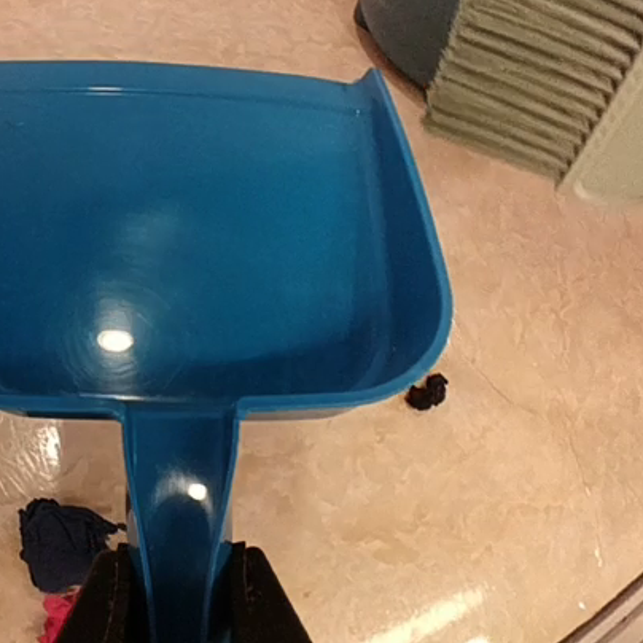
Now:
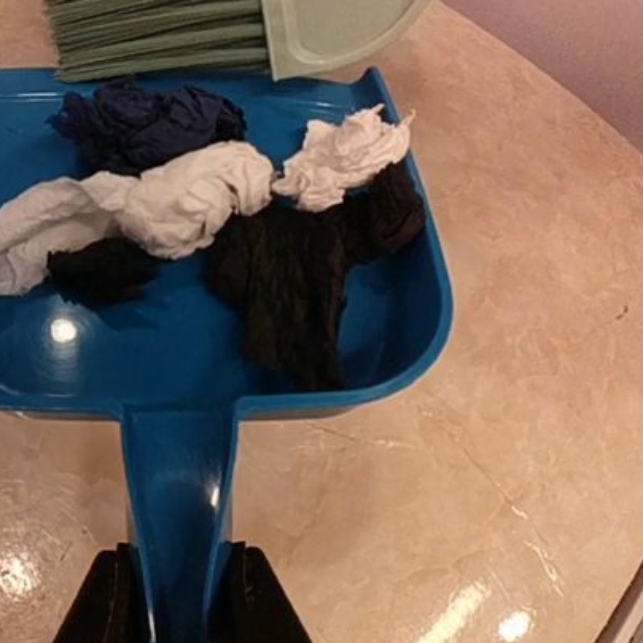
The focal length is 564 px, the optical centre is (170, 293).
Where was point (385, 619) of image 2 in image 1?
[499, 527]
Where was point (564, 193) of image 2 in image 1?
out of view
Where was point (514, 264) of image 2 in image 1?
[631, 328]
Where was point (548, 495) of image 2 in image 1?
[607, 491]
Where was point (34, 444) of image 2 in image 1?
hidden
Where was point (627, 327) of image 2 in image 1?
out of view
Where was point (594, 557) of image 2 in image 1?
[621, 547]
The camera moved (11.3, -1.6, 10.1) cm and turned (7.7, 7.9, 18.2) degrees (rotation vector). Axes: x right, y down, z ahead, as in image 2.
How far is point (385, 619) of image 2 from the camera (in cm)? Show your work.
Same point in image 1: (499, 527)
Lens distortion: too large to triangulate
Depth ≈ 18.9 cm
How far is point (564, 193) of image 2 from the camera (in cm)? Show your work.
Same point in image 1: out of view, so can't triangulate
Depth ≈ 35.1 cm
